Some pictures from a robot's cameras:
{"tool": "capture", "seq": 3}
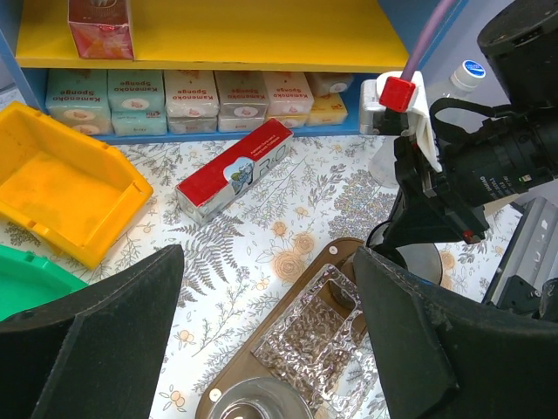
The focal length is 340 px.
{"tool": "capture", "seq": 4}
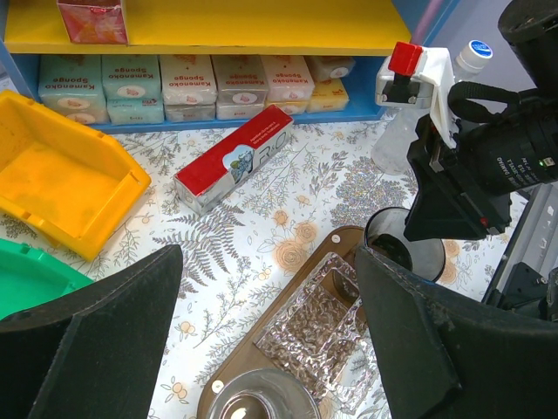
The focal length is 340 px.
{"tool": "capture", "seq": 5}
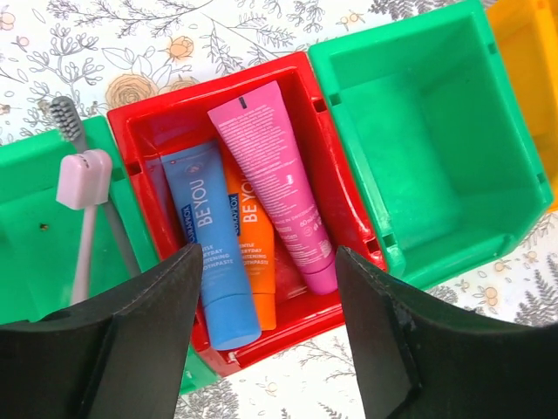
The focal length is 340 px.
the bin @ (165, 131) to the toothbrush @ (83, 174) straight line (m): 0.071
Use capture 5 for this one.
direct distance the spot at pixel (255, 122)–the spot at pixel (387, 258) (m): 0.114
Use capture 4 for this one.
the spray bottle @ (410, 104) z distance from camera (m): 0.244
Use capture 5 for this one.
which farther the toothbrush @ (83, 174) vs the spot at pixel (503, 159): spot at pixel (503, 159)
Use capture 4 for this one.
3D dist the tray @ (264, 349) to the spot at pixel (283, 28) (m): 0.378
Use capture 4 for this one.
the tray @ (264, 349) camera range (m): 0.352
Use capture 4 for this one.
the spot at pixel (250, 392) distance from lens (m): 0.259
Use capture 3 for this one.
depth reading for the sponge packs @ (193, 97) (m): 0.464
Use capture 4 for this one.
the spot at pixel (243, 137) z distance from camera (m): 0.453
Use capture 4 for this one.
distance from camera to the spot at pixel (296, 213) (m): 0.472
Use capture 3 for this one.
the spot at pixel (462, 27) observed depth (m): 0.524
